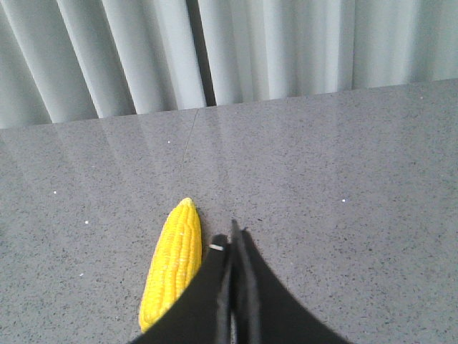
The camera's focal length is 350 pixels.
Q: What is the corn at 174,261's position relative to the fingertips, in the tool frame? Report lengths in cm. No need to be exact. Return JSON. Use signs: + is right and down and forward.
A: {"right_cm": -5, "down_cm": 13, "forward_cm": 18}
